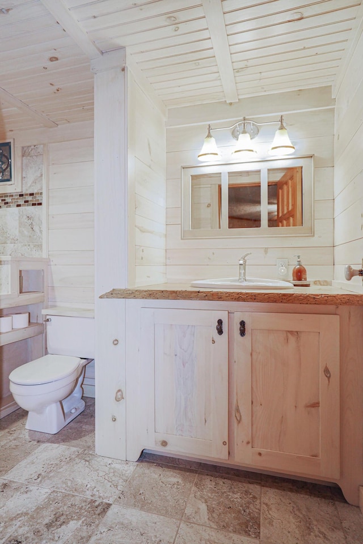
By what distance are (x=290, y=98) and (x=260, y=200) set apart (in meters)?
0.68

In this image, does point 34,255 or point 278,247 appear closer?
point 278,247

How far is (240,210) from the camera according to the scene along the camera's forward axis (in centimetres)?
207

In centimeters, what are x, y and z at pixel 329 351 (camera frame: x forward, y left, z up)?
(133, -65, -35)

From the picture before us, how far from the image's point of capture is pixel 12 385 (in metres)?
1.79

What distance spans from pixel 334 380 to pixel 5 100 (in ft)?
8.43

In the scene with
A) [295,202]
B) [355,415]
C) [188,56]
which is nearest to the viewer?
[355,415]

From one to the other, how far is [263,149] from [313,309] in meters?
1.20

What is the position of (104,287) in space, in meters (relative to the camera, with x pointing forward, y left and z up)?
(1.64, 0.42, -0.08)

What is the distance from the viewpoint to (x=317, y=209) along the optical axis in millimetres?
1943

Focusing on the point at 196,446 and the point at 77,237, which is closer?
the point at 196,446

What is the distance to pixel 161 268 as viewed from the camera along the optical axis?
2152 mm

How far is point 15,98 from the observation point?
2.03 metres

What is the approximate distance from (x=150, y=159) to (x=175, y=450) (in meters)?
1.69

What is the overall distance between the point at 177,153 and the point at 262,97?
671 mm

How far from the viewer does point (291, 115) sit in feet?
6.48

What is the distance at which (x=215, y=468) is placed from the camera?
1576 mm

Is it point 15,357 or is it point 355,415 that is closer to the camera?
point 355,415

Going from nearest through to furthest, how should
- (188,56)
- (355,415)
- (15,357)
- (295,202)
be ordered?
(355,415) < (188,56) < (295,202) < (15,357)

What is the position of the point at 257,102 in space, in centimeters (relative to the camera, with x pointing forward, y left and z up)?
(202, -51, 114)

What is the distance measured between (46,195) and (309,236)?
2.04 m

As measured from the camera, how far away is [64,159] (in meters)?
2.45

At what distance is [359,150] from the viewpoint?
1.41 metres
